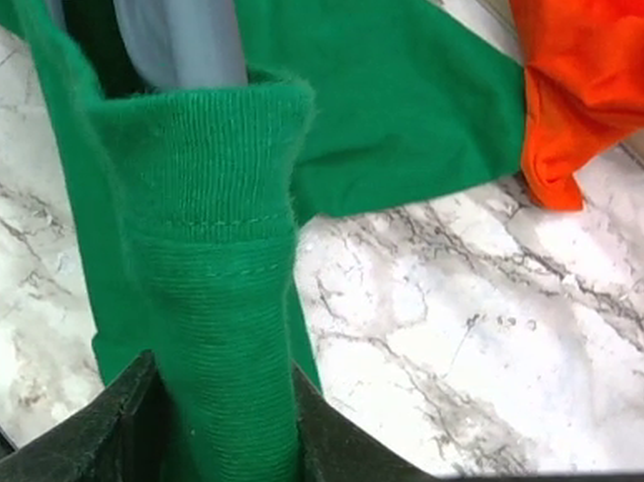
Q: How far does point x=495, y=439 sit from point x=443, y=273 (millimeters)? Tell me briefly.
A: Just about 101 millimeters.
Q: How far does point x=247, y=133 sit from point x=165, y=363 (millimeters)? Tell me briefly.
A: Just about 43 millimeters.
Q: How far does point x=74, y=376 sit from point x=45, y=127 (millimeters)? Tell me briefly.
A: Just about 154 millimeters.
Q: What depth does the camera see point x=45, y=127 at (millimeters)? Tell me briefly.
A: Its depth is about 390 millimeters.
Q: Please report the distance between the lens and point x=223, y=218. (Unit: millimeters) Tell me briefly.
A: It's roughly 107 millimeters from the lens.
